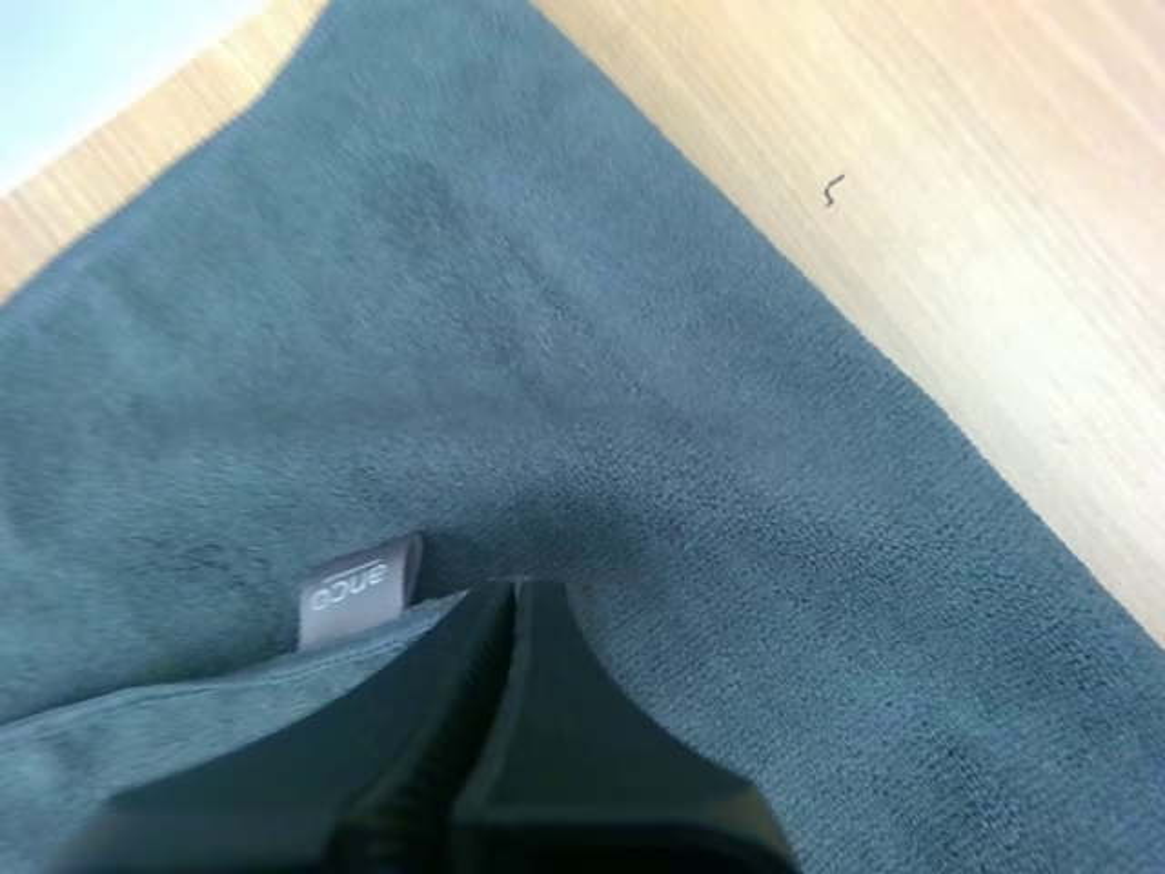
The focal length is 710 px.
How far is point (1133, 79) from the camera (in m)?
0.176
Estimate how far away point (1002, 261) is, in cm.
17.5
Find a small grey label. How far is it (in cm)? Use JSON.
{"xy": [361, 590], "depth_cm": 17.0}
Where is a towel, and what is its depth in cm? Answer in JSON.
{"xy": [439, 299], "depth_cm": 18.7}
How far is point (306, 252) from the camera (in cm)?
19.2
